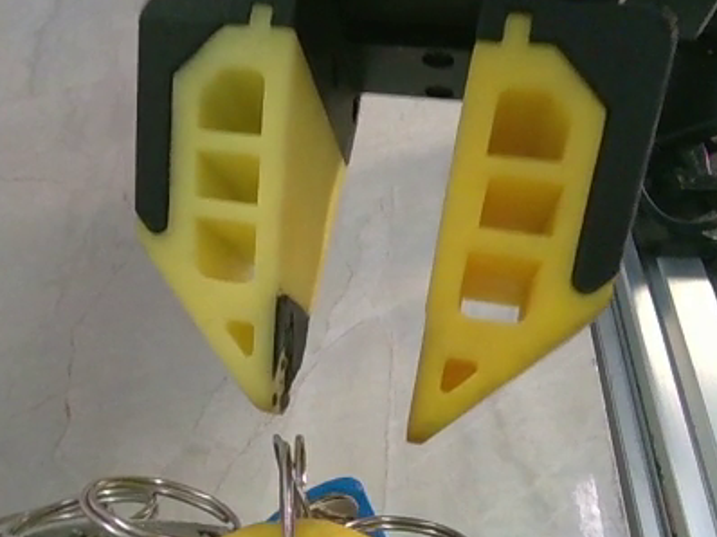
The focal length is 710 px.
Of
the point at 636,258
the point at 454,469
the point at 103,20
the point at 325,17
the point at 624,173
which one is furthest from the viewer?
the point at 103,20

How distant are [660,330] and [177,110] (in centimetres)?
28.9

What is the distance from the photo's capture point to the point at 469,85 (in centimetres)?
10.3

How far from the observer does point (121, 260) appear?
36.3 centimetres

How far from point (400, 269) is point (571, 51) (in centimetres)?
26.3

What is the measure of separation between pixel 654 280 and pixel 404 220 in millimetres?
126

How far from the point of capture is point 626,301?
35.4 centimetres

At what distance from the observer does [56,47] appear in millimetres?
499

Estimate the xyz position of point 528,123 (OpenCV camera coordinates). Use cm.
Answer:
(2.5, -2.1, 10.9)

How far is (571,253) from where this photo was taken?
104 mm

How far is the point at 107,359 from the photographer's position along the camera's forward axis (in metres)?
0.323

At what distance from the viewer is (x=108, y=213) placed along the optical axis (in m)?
0.387

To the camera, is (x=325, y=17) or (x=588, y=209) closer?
(x=588, y=209)

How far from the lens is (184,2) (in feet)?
0.363

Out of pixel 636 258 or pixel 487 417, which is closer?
pixel 487 417

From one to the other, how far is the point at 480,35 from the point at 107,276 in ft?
0.971

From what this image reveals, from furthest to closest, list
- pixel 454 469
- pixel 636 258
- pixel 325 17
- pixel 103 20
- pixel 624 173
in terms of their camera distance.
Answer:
pixel 103 20, pixel 636 258, pixel 454 469, pixel 325 17, pixel 624 173

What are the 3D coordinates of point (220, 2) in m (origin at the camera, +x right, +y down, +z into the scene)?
(-0.022, -0.041, 0.110)

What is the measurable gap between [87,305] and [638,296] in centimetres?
26.9

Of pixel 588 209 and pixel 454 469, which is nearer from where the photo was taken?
pixel 588 209

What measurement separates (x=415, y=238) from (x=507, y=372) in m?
0.271

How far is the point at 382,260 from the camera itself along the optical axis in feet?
1.200

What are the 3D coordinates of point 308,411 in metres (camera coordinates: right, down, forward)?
(-0.022, 0.063, 0.307)
